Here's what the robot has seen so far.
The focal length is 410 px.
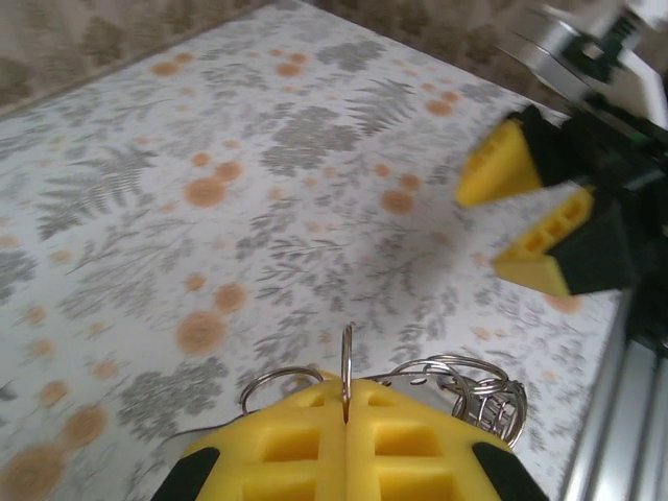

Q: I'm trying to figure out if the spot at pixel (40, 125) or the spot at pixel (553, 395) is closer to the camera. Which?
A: The spot at pixel (553, 395)
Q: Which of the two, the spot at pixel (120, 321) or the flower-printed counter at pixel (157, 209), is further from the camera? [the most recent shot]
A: The flower-printed counter at pixel (157, 209)
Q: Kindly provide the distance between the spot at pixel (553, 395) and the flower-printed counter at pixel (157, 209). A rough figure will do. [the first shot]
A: About 0.43 m
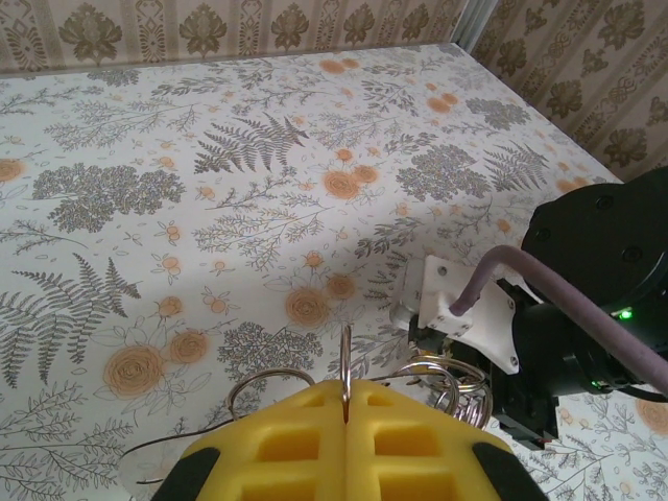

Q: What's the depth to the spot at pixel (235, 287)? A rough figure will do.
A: About 0.37 m
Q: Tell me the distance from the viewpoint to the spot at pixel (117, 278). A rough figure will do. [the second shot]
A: About 0.34 m
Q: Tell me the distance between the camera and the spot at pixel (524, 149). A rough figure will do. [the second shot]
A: About 0.65 m
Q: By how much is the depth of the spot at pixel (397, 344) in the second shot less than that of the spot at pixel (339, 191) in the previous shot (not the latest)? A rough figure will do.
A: 0.11 m
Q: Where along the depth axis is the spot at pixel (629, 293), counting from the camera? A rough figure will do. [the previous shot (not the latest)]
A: About 0.43 m
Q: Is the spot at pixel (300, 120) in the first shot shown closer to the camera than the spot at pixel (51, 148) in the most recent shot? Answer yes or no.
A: No
